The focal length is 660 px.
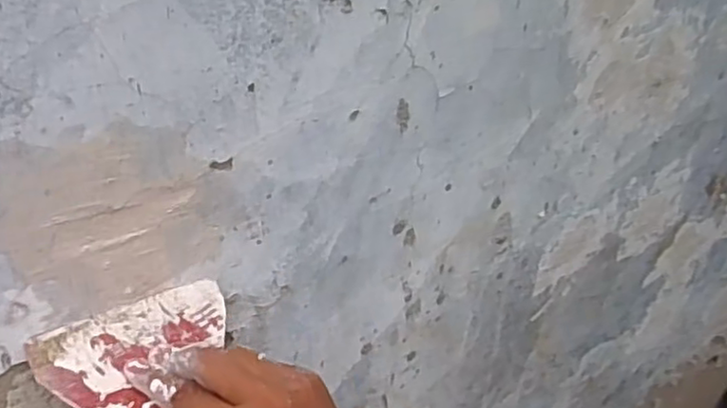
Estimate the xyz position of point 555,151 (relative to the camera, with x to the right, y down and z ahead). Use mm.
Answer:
(190, -52, 665)

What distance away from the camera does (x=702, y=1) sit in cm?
70.1

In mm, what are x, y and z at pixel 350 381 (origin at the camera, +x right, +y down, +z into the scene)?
(-13, 169, 629)

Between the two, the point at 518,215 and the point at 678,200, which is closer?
the point at 518,215

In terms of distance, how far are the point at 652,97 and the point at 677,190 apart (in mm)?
213

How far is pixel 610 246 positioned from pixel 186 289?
590mm

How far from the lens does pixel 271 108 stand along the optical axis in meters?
0.427

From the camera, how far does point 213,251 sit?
0.452m

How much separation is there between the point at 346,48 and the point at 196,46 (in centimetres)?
10.8

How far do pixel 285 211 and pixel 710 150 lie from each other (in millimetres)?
675

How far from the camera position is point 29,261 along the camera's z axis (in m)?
0.374

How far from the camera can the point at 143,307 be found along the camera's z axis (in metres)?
0.432

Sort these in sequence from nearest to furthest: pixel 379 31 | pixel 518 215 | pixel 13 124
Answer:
pixel 13 124, pixel 379 31, pixel 518 215

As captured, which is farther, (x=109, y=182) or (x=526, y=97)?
(x=526, y=97)

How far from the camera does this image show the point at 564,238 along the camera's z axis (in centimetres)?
75.6

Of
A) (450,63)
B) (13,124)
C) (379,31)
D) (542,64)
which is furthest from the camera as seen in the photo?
(542,64)

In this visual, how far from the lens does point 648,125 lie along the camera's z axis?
0.764 meters

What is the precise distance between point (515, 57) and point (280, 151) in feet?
0.756

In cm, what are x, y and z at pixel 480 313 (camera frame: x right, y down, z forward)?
(12.5, 11.8, 72.0)

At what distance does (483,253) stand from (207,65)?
0.374 metres

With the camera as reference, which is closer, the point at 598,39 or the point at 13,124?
the point at 13,124

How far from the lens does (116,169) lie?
381 mm

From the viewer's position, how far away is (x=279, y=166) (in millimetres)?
455
